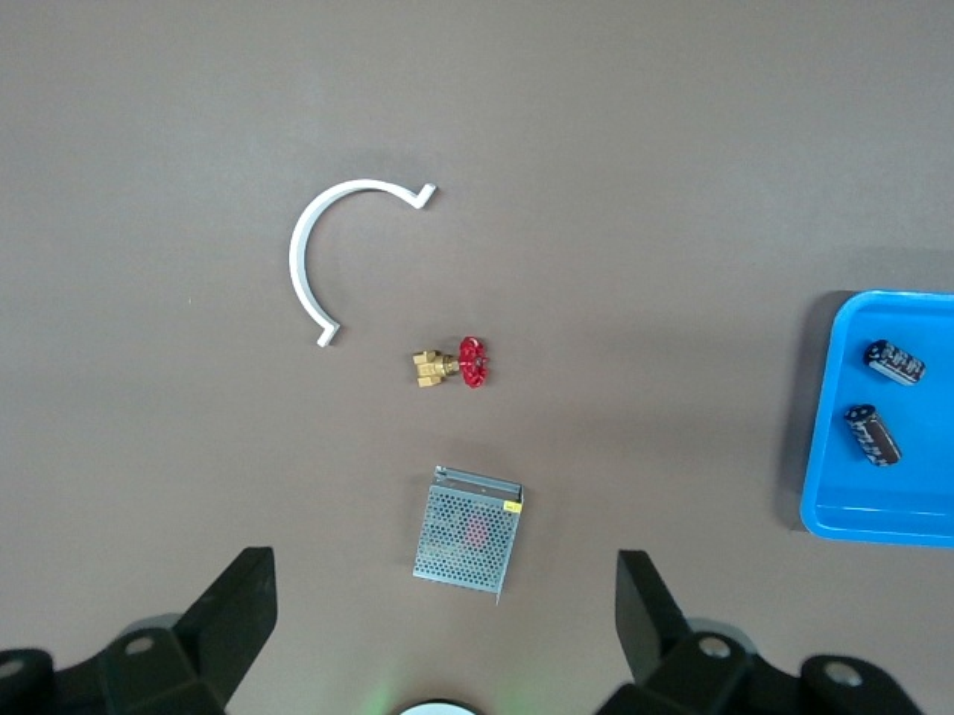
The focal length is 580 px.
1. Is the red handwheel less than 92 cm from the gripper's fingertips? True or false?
True
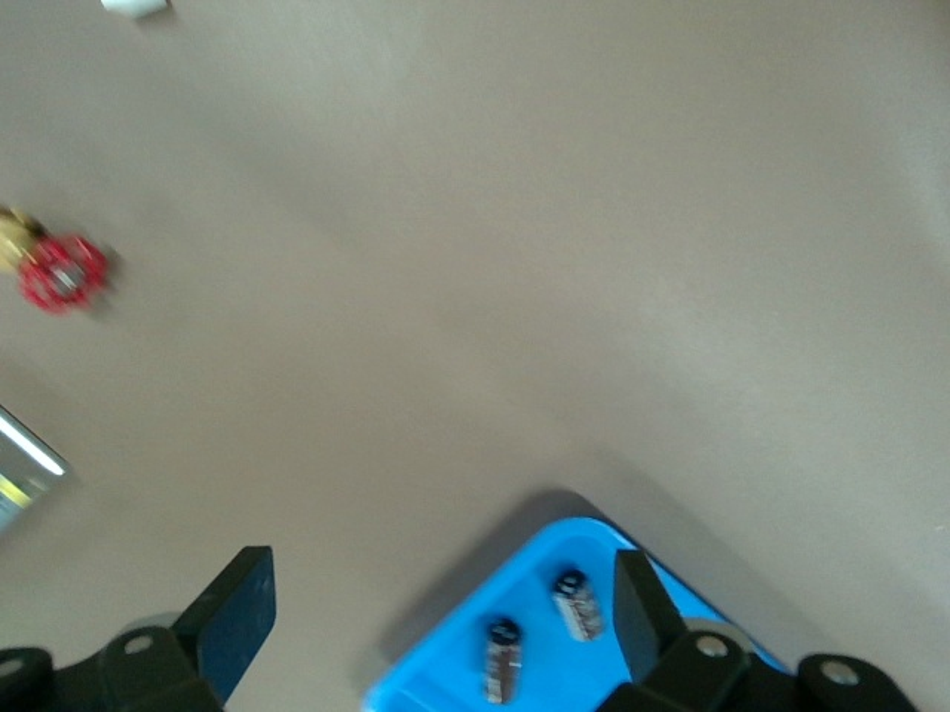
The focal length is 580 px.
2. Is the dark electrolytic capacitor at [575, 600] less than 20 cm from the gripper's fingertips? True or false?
False
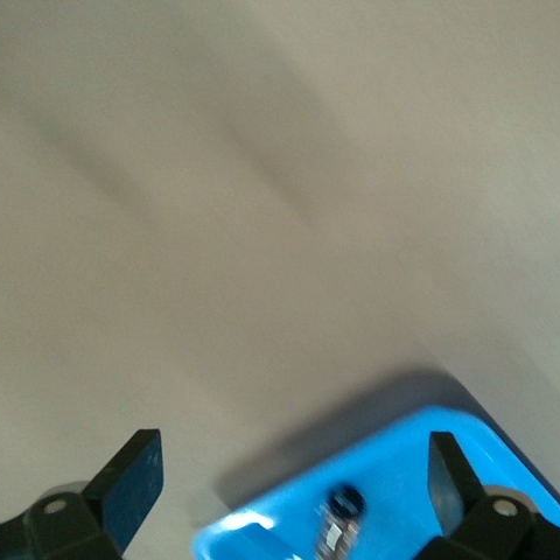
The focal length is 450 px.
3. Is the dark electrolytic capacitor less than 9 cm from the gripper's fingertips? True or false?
False
